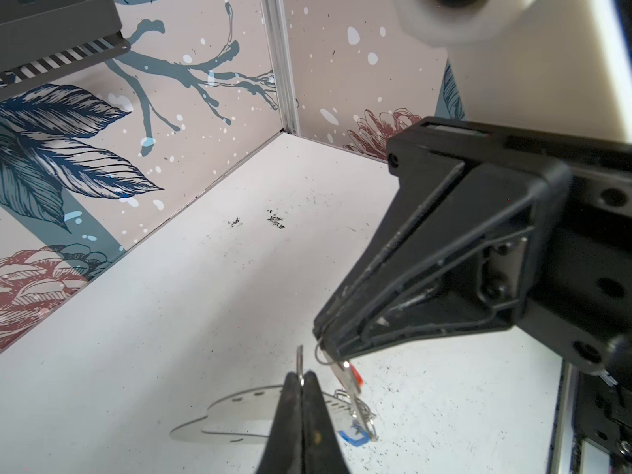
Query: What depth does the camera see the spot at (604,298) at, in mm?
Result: Around 92 mm.
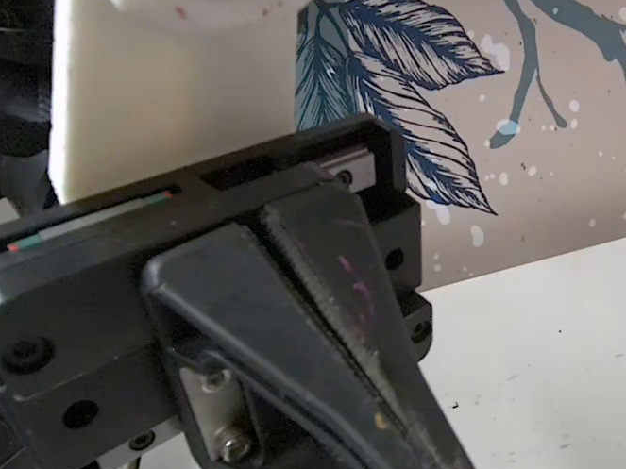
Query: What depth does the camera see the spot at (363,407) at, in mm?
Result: Around 116 mm.
